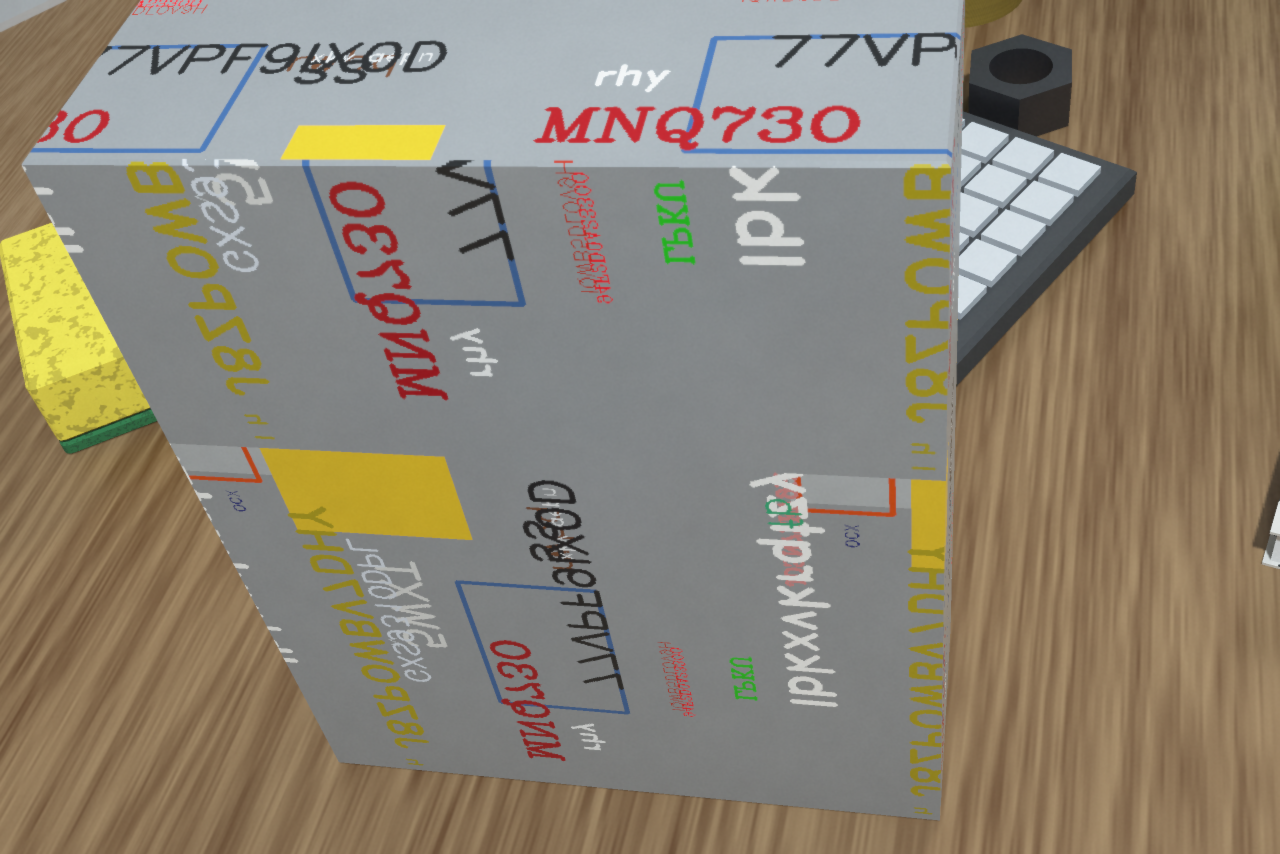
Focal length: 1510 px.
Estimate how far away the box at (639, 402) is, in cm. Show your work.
Actual size ≈ 17.1 cm
Opposite edges: (142, 391), (955, 410)
Apparent size = √((955 - 142)² + (410 - 391)²) = 813 px
Depth = focal length · actual size / apparent size = 1510 · 17.1 / 813 = 31.8 cm
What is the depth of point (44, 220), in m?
0.642
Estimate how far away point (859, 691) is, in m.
0.361
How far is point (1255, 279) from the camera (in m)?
0.521
